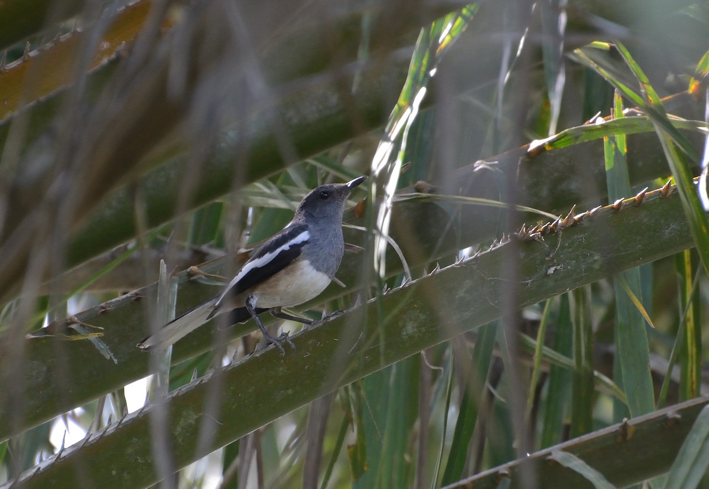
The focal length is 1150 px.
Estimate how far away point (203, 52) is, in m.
0.38
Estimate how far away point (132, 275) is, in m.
0.73
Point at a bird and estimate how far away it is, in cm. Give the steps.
Pixel: (277, 270)
Endpoints: (142, 348), (365, 178)
Size in pixels = √((365 − 142)² + (348 − 178)²) = 280 px
Actual size ≈ 19.0 cm
Distance = focal length × actual size / size in pixels = 1150 × 19.0 / 280 = 78.0 cm
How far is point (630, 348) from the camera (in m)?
0.53
